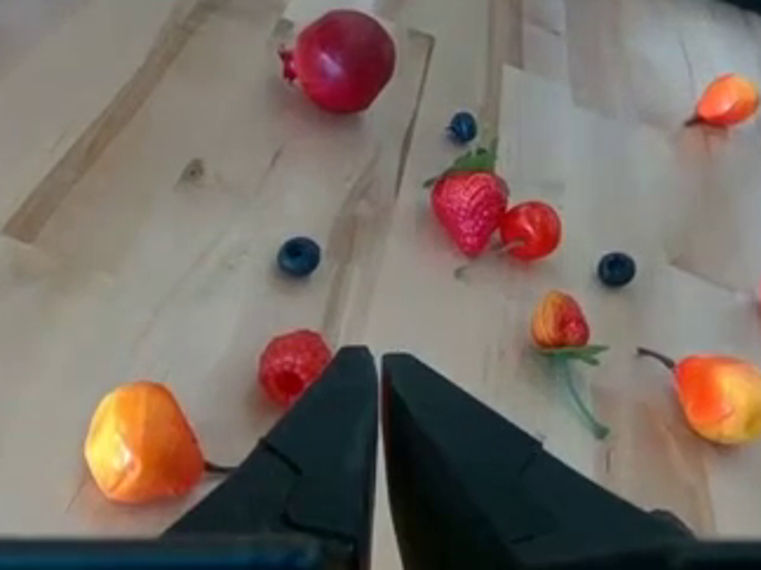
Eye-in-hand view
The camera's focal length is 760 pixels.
Checking the dark berry at (299,249) against the pomegranate at (341,55), the farther from the camera turns out to be the pomegranate.
The real-world distance between the dark berry at (299,249) and the pomegranate at (341,55) is approximately 4.4 inches.
To grasp the pomegranate at (341,55), the gripper must open about 1.9 inches.
